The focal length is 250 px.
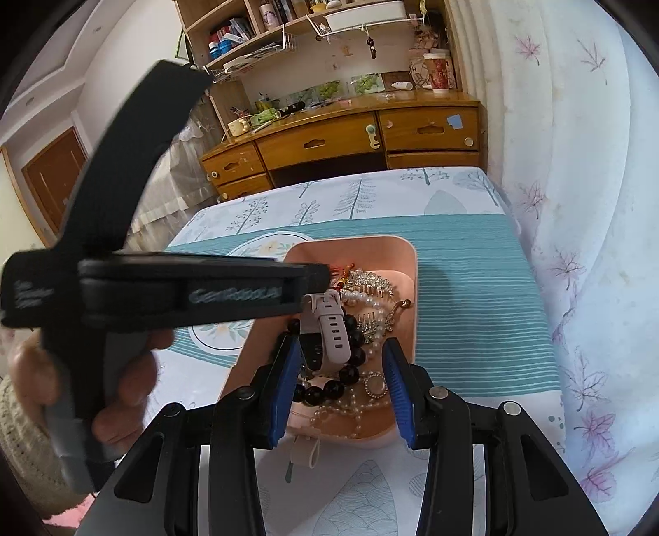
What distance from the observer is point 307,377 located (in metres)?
0.19

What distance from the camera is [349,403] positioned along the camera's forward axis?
17.1 centimetres

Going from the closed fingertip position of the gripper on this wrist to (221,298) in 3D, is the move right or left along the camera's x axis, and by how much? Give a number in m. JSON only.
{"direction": "left", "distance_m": 0.038}

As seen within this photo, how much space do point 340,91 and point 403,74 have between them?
350 millimetres

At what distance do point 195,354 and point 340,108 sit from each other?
898 mm

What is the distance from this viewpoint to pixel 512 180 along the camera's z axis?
45.5cm

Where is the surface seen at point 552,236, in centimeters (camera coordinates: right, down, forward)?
(36.5, -8.1, 31.7)

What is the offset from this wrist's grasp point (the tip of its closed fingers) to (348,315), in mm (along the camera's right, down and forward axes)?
(5, -11, 77)

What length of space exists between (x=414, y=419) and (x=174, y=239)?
2.069ft

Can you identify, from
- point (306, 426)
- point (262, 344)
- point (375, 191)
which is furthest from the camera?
point (375, 191)

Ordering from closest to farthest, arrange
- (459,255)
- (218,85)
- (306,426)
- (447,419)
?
(447,419)
(306,426)
(459,255)
(218,85)

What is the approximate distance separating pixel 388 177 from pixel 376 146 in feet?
1.53

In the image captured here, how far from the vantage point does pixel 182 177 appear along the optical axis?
1002mm

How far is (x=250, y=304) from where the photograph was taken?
81mm

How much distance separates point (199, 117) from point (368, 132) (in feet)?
3.02

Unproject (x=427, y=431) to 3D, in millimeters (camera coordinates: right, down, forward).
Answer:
(25, 43, 61)

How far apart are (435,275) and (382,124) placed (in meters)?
0.70

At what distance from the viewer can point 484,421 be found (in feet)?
0.20

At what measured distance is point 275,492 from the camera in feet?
0.46

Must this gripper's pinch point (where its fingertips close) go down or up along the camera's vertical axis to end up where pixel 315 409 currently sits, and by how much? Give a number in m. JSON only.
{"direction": "down", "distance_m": 0.061}

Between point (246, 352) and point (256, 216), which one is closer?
point (246, 352)

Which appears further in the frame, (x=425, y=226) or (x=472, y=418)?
(x=425, y=226)

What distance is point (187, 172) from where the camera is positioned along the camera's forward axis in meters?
1.02

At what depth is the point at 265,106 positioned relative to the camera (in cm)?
111.5

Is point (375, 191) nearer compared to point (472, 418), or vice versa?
point (472, 418)

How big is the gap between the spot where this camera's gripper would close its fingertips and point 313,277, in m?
0.05

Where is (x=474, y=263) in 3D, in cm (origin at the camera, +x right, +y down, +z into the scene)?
(14.0, -2.2, 23.7)
